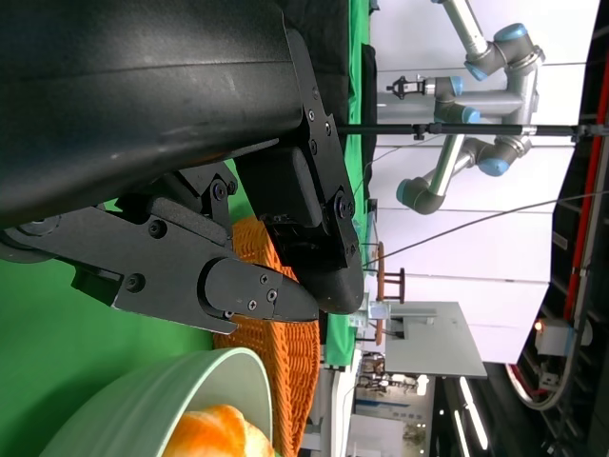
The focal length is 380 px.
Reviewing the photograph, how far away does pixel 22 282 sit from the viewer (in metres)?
0.189

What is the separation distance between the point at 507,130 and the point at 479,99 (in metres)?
0.921

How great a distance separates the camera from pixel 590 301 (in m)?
4.134

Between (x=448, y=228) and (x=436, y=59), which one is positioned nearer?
(x=436, y=59)

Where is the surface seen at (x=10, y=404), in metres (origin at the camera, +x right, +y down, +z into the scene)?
(-0.151, 0.088, 0.184)

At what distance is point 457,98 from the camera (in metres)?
1.659

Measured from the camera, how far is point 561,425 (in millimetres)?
4191

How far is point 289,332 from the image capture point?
54.2 centimetres

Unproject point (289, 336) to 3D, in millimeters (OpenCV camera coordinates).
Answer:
(-31, 157, 543)

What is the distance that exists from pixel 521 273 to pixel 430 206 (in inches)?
38.69

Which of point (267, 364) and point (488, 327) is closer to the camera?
point (267, 364)

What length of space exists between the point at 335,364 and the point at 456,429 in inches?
235.07

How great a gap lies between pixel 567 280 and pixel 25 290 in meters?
5.531

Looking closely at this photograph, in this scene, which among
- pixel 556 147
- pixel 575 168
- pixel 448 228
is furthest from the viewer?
pixel 575 168

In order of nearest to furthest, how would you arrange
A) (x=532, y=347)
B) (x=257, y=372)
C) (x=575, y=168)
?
1. (x=257, y=372)
2. (x=575, y=168)
3. (x=532, y=347)

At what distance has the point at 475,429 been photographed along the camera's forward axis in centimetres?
575.6

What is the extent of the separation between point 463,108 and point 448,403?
19.268ft

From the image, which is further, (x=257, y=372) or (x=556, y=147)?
(x=556, y=147)

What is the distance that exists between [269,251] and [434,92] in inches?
52.75

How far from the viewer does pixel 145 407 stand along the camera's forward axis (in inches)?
6.71

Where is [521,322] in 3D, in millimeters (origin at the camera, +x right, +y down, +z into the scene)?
(1299, 573, 2266)

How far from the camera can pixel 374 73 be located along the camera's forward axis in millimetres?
1240

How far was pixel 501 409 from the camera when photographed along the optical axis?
546.2cm
